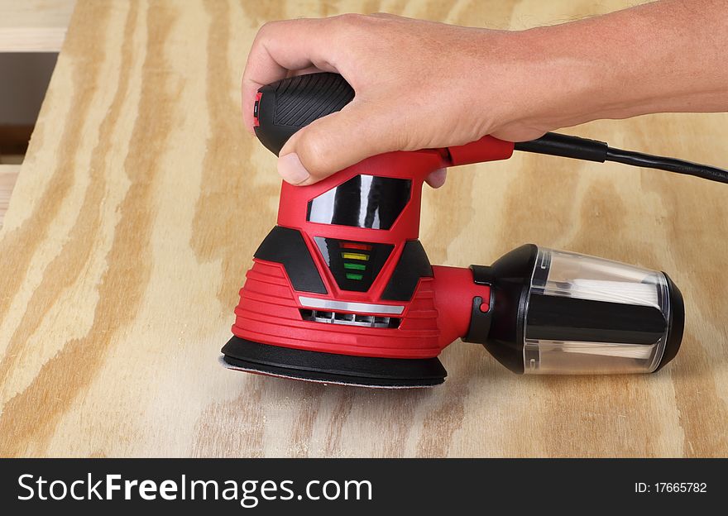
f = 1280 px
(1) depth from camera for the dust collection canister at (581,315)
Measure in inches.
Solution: 27.8 in.
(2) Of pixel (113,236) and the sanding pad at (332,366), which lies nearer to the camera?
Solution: The sanding pad at (332,366).
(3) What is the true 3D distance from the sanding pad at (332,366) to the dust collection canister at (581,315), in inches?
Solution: 5.6 in.
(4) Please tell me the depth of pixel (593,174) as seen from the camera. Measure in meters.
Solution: 0.940 m.
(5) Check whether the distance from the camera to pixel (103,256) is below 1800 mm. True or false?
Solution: True.
